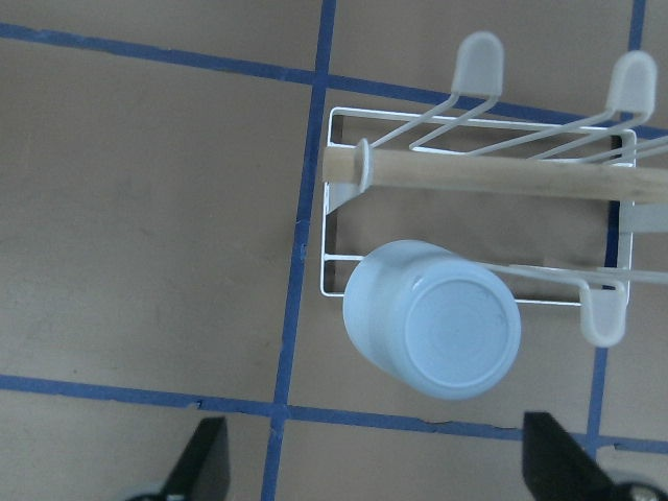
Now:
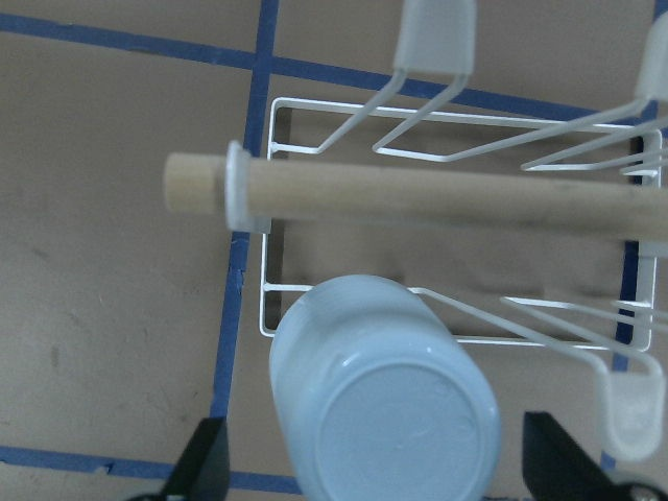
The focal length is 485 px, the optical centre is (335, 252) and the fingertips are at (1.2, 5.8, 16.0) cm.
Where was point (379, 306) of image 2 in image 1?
[435, 251]
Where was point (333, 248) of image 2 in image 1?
[377, 227]
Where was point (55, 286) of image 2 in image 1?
[157, 258]
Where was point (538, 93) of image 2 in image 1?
[537, 102]
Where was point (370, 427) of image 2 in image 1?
[439, 321]
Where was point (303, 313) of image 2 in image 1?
[375, 263]
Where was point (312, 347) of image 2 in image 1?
[395, 275]
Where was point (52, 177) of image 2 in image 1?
[155, 171]
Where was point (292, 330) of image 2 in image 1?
[370, 273]
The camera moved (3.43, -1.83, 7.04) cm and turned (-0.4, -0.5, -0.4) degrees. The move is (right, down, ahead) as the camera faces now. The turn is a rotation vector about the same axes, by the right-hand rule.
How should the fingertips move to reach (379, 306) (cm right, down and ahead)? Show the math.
Same point in image 1: (435, 251)
Lens distortion: small
With the camera's turn undone = (435, 251) rotated by (0.4, 0.5, 0.4) degrees = (439, 248)
Shift in x = 439 - 379 = 60 px
Pixels from centre = 439 - 335 = 104 px
Depth = (focal length * move right - pixels from centre * move ahead) / shift = (485 * 3.43 - 104 * 7.04) / 60 = (1663.55 - 732.16) / 60 = 931.39 / 60 = 15.5 cm
Right of the camera = (x - centre x) * depth / focal length = (379 - 335) * 15.5 / 485 = 1.4 cm
Down from the camera = (y - centre y) * depth / focal length = (306 - 252) * 15.5 / 485 = 1.7 cm
From the fingertips = (right, down, depth) - fingertips = (1.4, 1.7, 15.5) - (1.2, 5.8, 16.0) = (0.2, -4.1, -0.5) cm
Would closing now pinch that exact spot? no
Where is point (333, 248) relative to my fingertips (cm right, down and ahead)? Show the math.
Same point in image 1: (377, 227)
Lens distortion: small
With the camera's turn undone = (377, 227) rotated by (0.4, 0.5, 0.4) degrees = (381, 224)
Shift in x = 381 - 333 = 48 px
Pixels from centre = 381 - 335 = 46 px
Depth = (focal length * move right - pixels from centre * move ahead) / shift = (485 * 3.43 - 46 * 7.04) / 48 = (1663.55 - 323.84) / 48 = 1339.71 / 48 = 27.9 cm
Right of the camera = (x - centre x) * depth / focal length = (333 - 335) * 27.9 / 485 = -0.1 cm
Down from the camera = (y - centre y) * depth / focal length = (248 - 252) * 27.9 / 485 = -0.2 cm
From the fingertips = (right, down, depth) - fingertips = (-0.1, -0.2, 27.9) - (1.2, 5.8, 16.0) = (-1.3, -6.0, 11.9) cm
Would closing now pinch that exact spot? no
